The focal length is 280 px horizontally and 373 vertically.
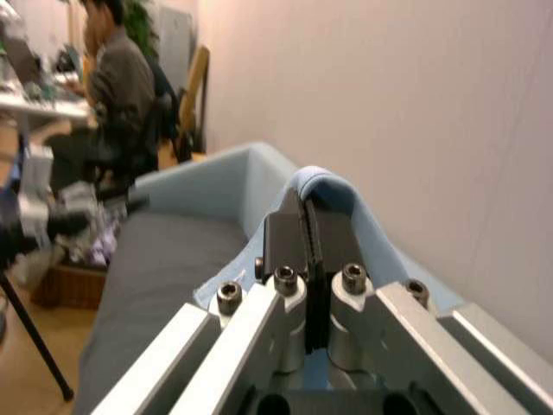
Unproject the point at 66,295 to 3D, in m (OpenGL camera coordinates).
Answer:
(-1.054, -0.336, -1.420)

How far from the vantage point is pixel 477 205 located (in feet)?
1.900

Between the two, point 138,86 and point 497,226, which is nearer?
point 497,226

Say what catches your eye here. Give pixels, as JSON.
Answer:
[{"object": "pinched fabric", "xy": [333, 186]}]

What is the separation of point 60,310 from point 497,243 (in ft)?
5.852

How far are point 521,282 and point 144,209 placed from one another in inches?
59.56

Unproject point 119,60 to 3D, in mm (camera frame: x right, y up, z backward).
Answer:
(-934, 671, -1705)

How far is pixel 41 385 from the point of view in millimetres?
1086

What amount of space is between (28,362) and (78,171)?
108.1 centimetres

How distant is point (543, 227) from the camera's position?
18.91 inches

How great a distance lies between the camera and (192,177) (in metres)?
1.518

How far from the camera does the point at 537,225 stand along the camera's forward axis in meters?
0.488

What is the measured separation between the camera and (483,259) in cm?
56.8

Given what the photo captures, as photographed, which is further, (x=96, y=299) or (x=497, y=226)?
(x=96, y=299)

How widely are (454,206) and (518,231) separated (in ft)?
0.414

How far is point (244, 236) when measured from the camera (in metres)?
1.483

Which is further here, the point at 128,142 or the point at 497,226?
the point at 128,142

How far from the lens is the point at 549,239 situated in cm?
47.2
